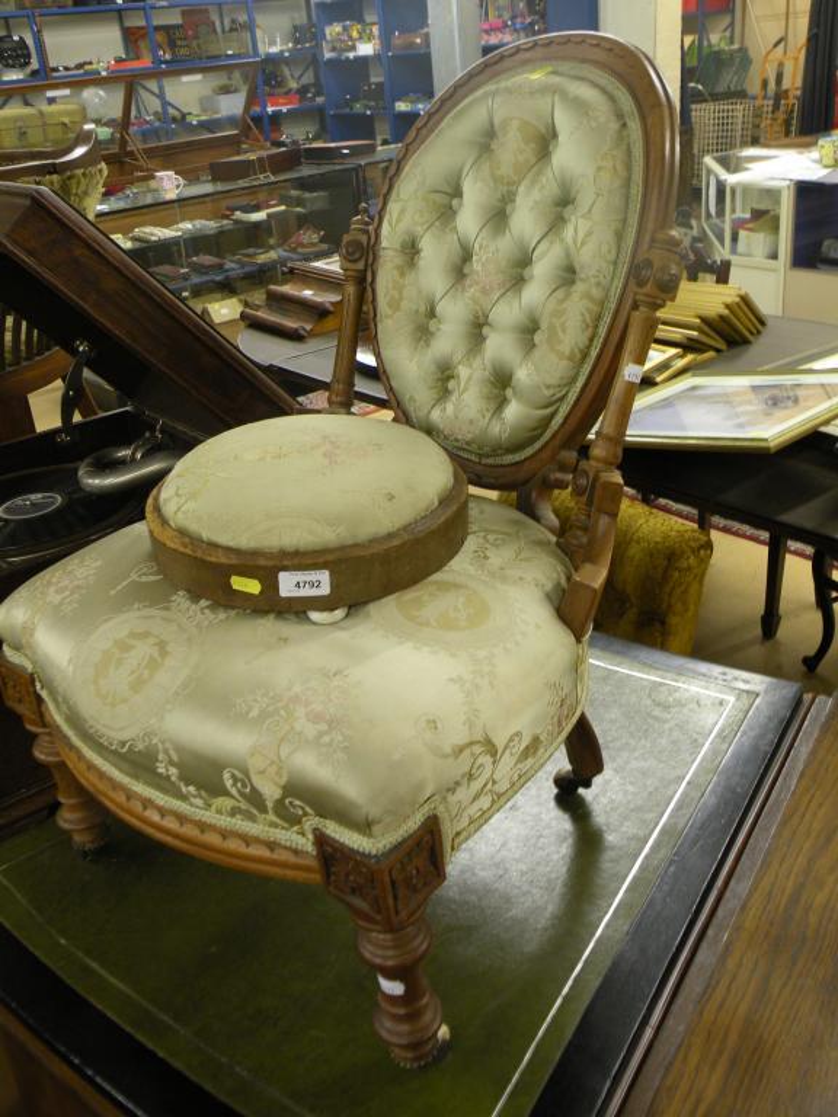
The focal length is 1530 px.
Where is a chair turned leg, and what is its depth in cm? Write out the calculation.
Position in the image: (394, 934)
Edges: (380, 858), (421, 1065)
Size in the image = sqrt((421 - 380)**2 + (1065 - 858)**2) = 211 px
Actual size ~ 19.1 cm
Distance = focal length * actual size / size in the image = 1530 * 19.1 / 211 = 138.5 cm
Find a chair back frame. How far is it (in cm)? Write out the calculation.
Position in the image: (646, 226)
Edges: (467, 474), (598, 34)
Size in the image = sqrt((598 - 467)**2 + (474 - 34)**2) = 459 px
Actual size ~ 48.0 cm
Distance = focal length * actual size / size in the image = 1530 * 48.0 / 459 = 160.0 cm
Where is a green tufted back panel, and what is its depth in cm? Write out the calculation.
Position in the image: (507, 256)
Edges: (451, 448), (565, 64)
Size in the image = sqrt((565 - 451)**2 + (448 - 64)**2) = 401 px
Actual size ~ 43.6 cm
Distance = focal length * actual size / size in the image = 1530 * 43.6 / 401 = 166.4 cm
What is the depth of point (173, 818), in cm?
145.0
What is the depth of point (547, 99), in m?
1.62
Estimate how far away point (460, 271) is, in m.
1.72
